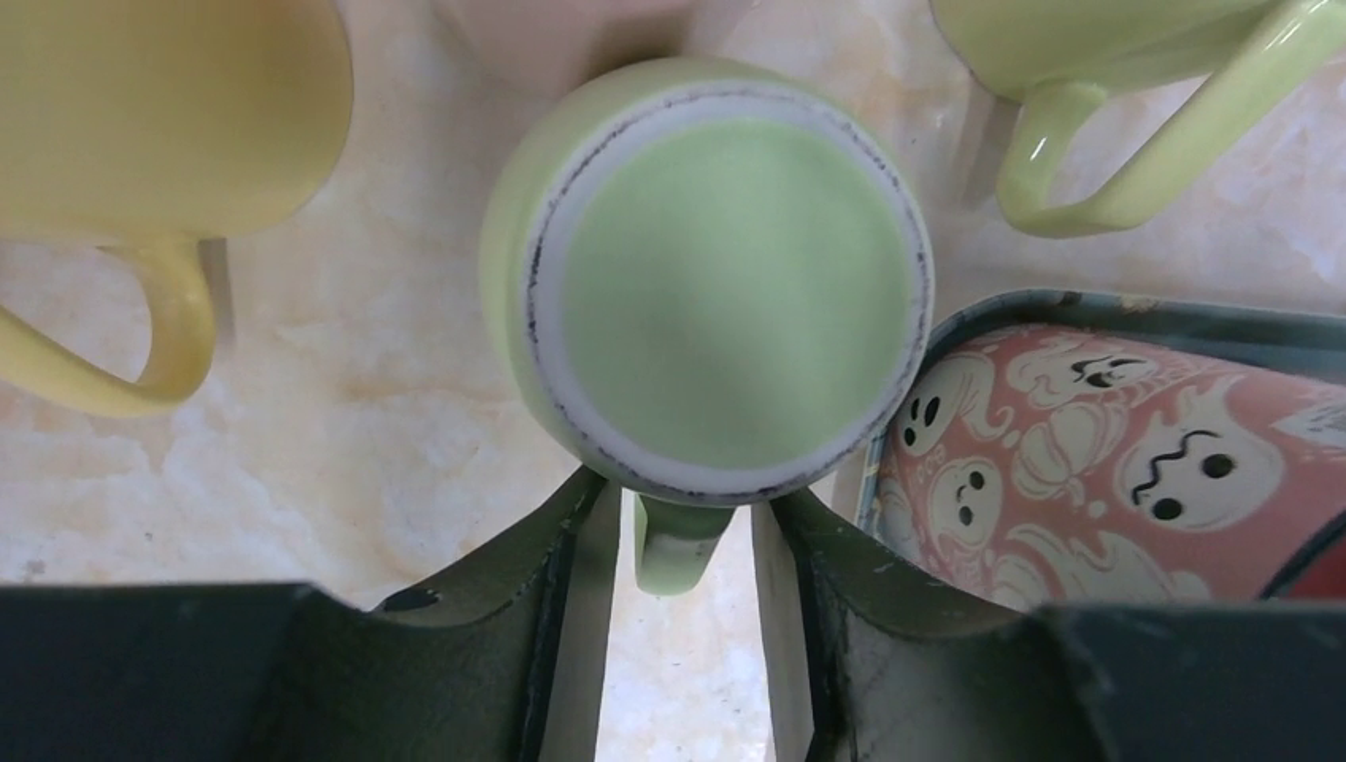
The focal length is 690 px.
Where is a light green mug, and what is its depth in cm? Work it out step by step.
Pixel: (721, 292)
Opposite edges: (527, 405), (899, 174)
Size in the image = √((899 - 527)² + (405 - 174)²) = 438 px
Physical size ≈ 5.8 cm
Distance = focal length × physical size / size in the image = 690 × 5.8 / 438 = 9.1 cm
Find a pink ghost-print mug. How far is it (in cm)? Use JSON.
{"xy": [1111, 461], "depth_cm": 12.4}
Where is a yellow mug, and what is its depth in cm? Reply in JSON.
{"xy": [145, 111], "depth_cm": 10.5}
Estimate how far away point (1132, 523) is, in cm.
11.3
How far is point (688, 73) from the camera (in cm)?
8.5
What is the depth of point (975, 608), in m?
0.068
